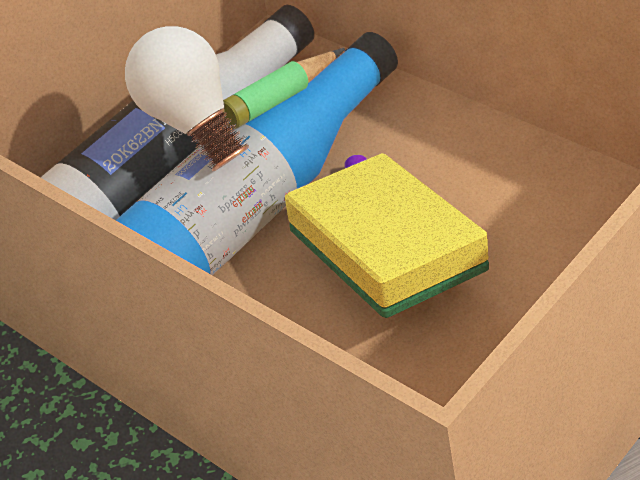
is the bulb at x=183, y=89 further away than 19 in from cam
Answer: Yes.
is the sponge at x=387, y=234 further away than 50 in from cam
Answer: No.
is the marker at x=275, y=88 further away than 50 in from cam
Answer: No.
